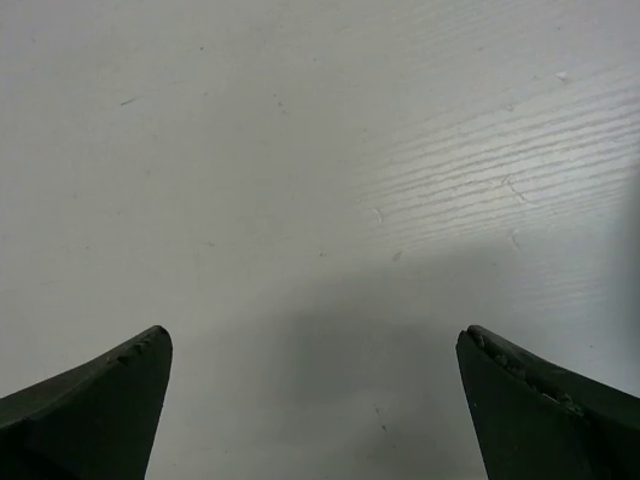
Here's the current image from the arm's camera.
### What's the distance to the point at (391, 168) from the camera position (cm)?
approx. 23.1 cm

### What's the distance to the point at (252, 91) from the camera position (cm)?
approx. 25.1 cm

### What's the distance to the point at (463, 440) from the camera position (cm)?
approx. 22.4 cm

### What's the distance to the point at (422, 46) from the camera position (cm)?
approx. 22.5 cm

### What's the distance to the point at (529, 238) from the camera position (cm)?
approx. 21.4 cm

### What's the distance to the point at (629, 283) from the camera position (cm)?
approx. 20.2 cm

